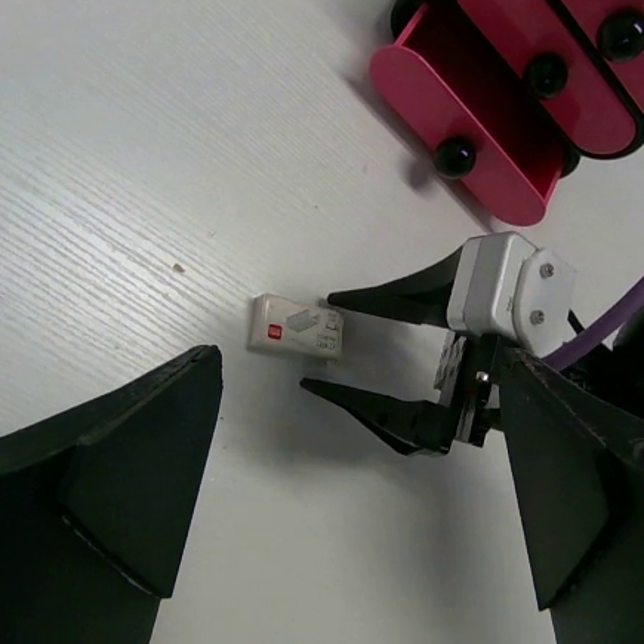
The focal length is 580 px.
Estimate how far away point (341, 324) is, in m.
0.37
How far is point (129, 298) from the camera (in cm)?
30.9
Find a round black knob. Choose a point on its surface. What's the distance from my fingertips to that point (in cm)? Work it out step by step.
Where the fingertips would meet: pixel (357, 359), depth ≈ 14.9 cm
Round black knob: pixel (624, 30), depth ≈ 34.2 cm
Ahead = object depth − fingertip depth = 34.2 − 14.9 = 19.3 cm
Right of the fingertips ≈ 15.1 cm
Down from the fingertips ≈ -17.3 cm
Distance = √(ahead² + right² + down²) = √(19.3² + 15.1² + (-17.3)²) = 30.0 cm
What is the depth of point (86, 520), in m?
0.08
